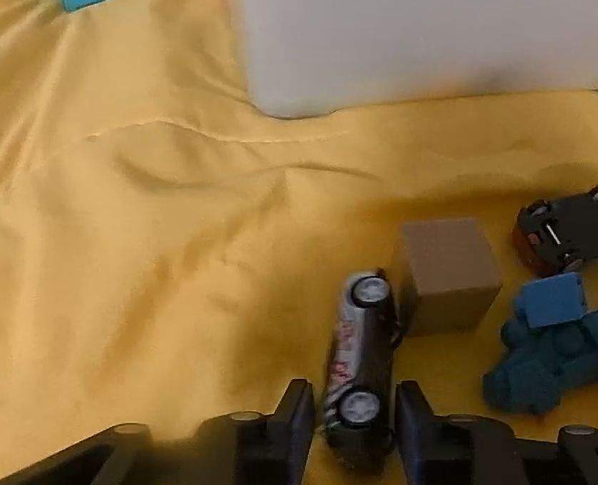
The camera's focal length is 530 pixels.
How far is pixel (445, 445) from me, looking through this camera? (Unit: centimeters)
9.8 centimeters.
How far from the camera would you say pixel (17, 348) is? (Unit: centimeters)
16.8 centimeters.
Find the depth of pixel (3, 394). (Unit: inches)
6.2 inches.
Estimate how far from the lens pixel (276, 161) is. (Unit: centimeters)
22.6 centimeters.
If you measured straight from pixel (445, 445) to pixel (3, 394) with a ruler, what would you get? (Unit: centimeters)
14.6 centimeters.
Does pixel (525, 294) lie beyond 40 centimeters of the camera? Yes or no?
No.
